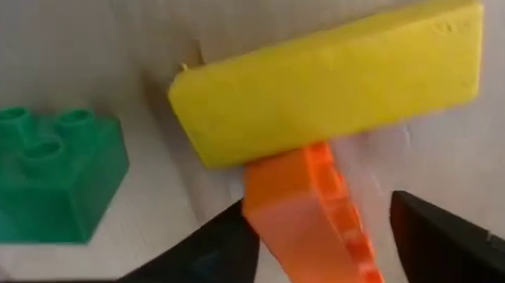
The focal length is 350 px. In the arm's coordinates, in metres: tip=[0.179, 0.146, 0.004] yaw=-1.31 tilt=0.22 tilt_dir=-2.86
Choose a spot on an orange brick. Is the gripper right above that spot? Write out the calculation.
Orange brick: at (312, 226)
Where the gripper would land: (328, 213)
Error right in the picture: about -0.006 m
Error up in the picture: about 0.011 m (measured in the arm's xy plane; from this camera angle, the point appears below the landing spot)
Picture right, in the arm's axes = (cos(yaw), sin(yaw)) = (cos(-1.31), sin(-1.31)) = (0.258, -0.966)
Picture up, in the arm's axes = (-sin(yaw), cos(yaw)) = (0.966, 0.258)
Move = error right * picture right + error up * picture up = -0.006 * (0.258, -0.966) + 0.011 * (0.966, 0.258) = (0.009, 0.009) m
Target = tip + move = (0.179, 0.146) + (0.009, 0.009) = (0.188, 0.155) m
Distance to move = sqrt(0.009^2 + 0.009^2) = 0.013 m
Lined up (within 0.02 m)? 0.013 < 0.02, so yes
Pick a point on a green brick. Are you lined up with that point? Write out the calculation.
Green brick: at (27, 174)
Where the gripper would land: (328, 213)
Error right in the picture: about -0.074 m
Error up in the picture: about 0.027 m
Picture right, in the arm's axes = (cos(yaw), sin(yaw)) = (cos(-1.31), sin(-1.31)) = (0.258, -0.966)
Picture up, in the arm's axes = (-sin(yaw), cos(yaw)) = (0.966, 0.258)
Move = error right * picture right + error up * picture up = -0.074 * (0.258, -0.966) + 0.027 * (0.966, 0.258) = (0.007, 0.078) m
Target = tip + move = (0.179, 0.146) + (0.007, 0.078) = (0.186, 0.224) m
Distance to move = sqrt(0.007^2 + 0.078^2) = 0.078 m
Lined up (within 0.02 m)? 0.078 >= 0.02, so no
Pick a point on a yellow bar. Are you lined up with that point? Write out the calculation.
Yellow bar: at (323, 77)
Where the gripper would land: (328, 213)
Error right in the picture: about -0.003 m
Error up in the picture: about 0.045 m
Picture right, in the arm's axes = (cos(yaw), sin(yaw)) = (cos(-1.31), sin(-1.31)) = (0.258, -0.966)
Picture up, in the arm's axes = (-sin(yaw), cos(yaw)) = (0.966, 0.258)
Move = error right * picture right + error up * picture up = -0.003 * (0.258, -0.966) + 0.045 * (0.966, 0.258) = (0.043, 0.015) m
Target = tip + move = (0.179, 0.146) + (0.043, 0.015) = (0.222, 0.161) m
Distance to move = sqrt(0.043^2 + 0.015^2) = 0.046 m
Lined up (within 0.02 m)? 0.046 >= 0.02, so no
